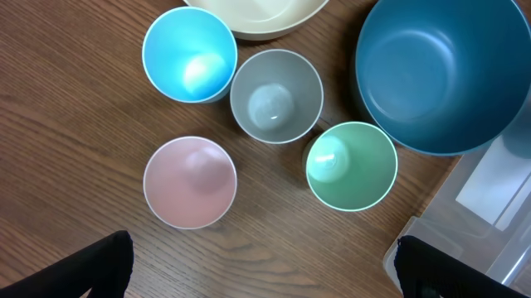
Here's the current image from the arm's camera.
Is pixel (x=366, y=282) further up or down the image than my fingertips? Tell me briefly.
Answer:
Pixel (x=366, y=282) is further down in the image.
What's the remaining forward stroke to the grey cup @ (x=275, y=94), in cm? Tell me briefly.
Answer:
About 22.6 cm along the axis.
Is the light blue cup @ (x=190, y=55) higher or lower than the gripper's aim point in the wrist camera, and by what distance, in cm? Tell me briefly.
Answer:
Looks like 3.7 cm up.
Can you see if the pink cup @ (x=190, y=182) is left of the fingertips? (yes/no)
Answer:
yes
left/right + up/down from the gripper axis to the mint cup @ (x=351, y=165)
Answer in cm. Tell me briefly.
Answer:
Move 9.5 cm right and 7.7 cm down.
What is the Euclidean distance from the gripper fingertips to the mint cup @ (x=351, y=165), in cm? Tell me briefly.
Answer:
Something like 22.9 cm.
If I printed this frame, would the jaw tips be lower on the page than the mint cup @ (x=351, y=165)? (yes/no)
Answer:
Yes.
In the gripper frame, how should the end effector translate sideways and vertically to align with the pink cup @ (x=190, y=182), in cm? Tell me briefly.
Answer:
Move 8.3 cm left and 8.9 cm down.
